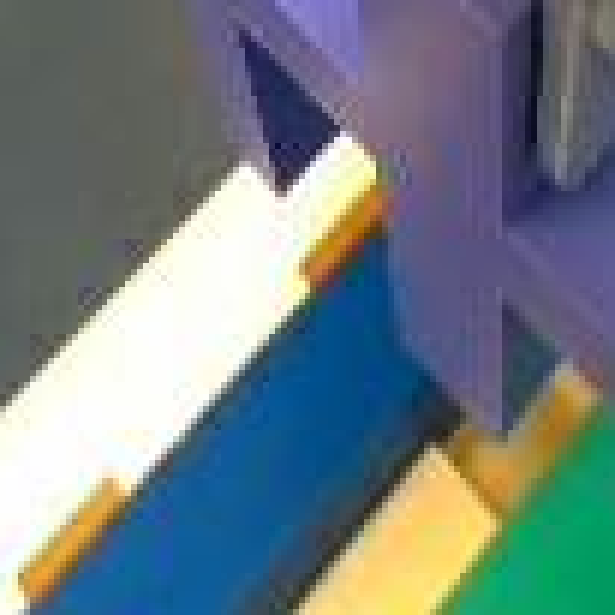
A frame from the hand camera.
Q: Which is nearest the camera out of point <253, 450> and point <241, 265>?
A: Point <253, 450>.
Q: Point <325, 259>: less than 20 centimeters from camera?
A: No.
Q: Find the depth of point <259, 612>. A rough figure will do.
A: 24 centimeters.
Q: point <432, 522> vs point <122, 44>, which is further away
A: Point <122, 44>.
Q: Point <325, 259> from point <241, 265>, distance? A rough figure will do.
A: 3 centimeters.
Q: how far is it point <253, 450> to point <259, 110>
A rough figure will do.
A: 6 centimeters.
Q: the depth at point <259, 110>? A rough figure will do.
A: 22 centimeters.
